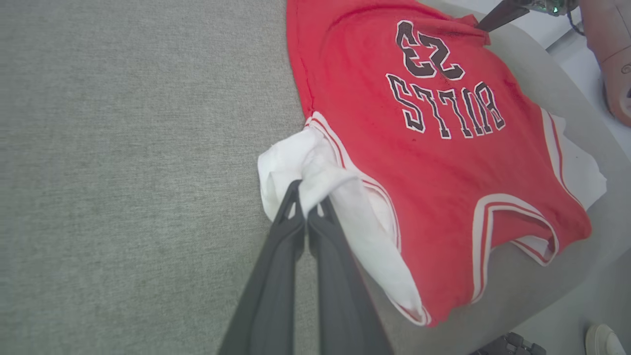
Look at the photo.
lens-to-point at (83, 213) distance (millimeters):
129
the point at (515, 297) camera distance (millimeters):
219
lens-to-point at (573, 263) distance (millimeters):
262
